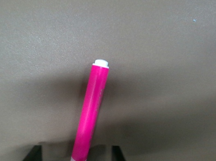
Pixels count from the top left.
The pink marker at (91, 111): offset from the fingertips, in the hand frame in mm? Right by 14 mm, up by 49 mm, back by 25 mm.
